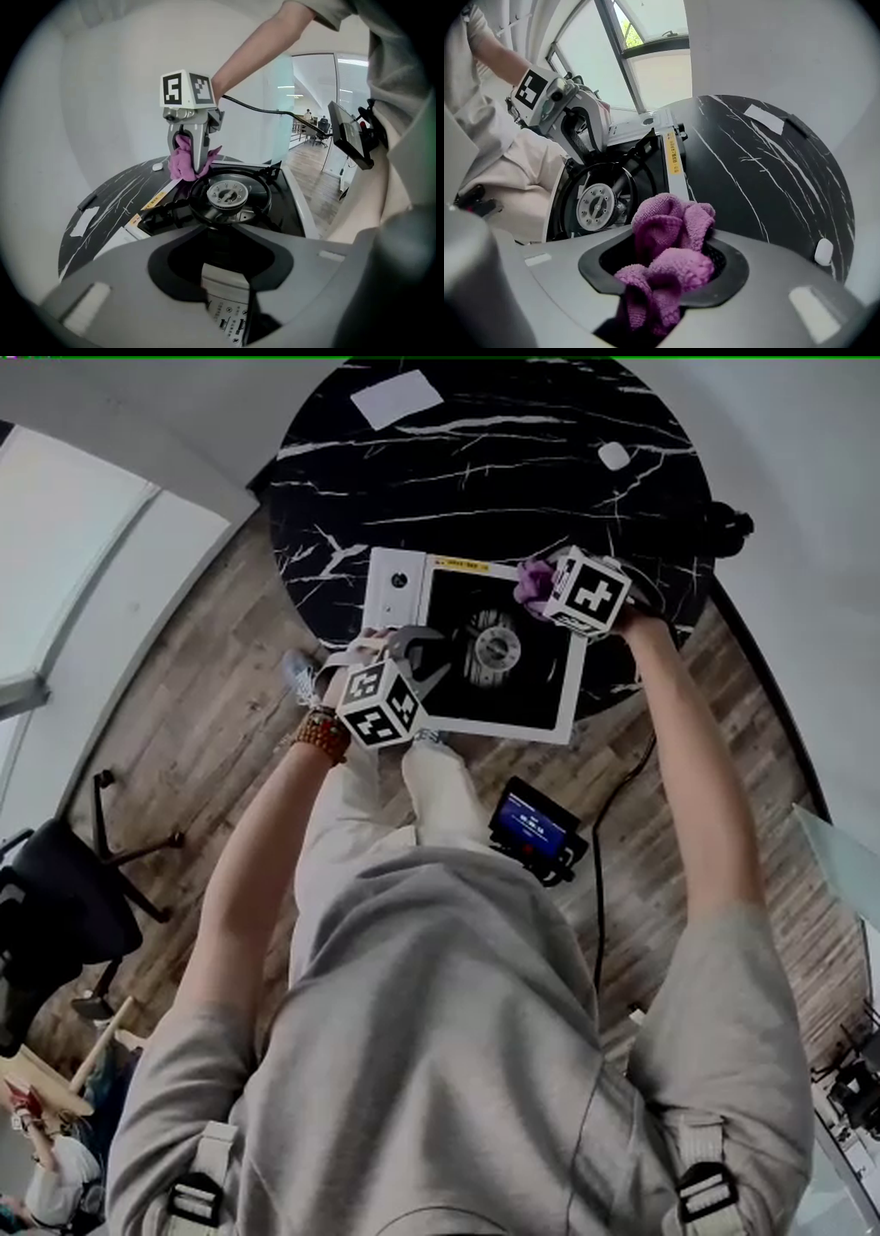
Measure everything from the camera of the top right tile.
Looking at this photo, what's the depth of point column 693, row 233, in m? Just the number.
0.072
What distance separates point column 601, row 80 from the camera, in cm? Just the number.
132.8
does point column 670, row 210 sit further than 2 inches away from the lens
yes
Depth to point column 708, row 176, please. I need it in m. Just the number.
0.217
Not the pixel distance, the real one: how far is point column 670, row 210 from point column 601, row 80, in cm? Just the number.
215.9
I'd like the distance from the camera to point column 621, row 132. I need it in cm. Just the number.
20.6
